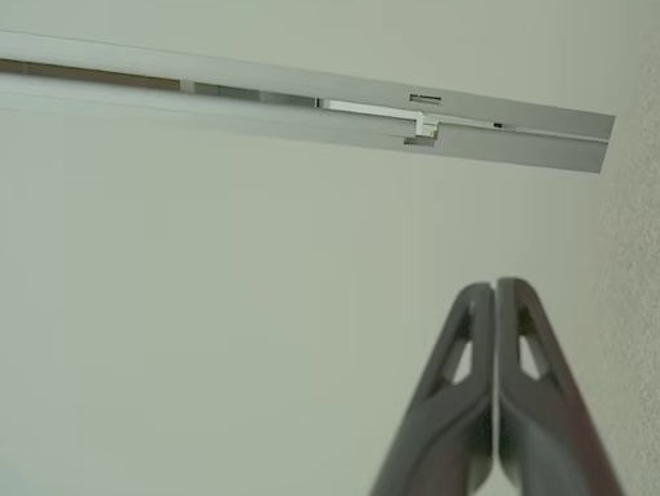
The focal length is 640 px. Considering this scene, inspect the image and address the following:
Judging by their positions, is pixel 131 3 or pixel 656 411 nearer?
pixel 656 411

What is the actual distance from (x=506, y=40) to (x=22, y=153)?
22.26 inches

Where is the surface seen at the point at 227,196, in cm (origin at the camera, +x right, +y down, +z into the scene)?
(-11.9, -6.2, 81.9)

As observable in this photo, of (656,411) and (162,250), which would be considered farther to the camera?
(162,250)

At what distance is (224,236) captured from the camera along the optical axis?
85.1 cm

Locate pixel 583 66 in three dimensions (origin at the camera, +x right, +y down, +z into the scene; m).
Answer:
(0.283, -0.205, 0.674)

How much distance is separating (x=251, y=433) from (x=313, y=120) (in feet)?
1.76

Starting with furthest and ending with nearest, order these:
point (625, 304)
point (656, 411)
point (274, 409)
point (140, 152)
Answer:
point (274, 409) > point (140, 152) > point (625, 304) > point (656, 411)

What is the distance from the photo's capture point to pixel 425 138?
0.75m

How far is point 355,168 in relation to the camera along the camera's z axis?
0.78 metres

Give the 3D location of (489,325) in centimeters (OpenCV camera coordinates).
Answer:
(2.3, 1.1, 9.1)

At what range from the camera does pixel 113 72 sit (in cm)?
75.0

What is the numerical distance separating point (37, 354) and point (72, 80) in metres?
0.42

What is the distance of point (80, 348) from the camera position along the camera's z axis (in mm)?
974

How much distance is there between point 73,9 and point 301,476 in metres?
0.76

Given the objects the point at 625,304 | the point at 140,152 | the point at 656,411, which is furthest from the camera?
the point at 140,152

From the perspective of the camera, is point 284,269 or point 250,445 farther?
point 250,445

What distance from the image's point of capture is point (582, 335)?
1.307 feet

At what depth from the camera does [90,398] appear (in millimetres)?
1030

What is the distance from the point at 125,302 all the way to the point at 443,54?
0.53 m

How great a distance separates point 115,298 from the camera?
3.015 ft

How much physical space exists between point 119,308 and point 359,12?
0.51 metres

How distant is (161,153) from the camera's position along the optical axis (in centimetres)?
79.6
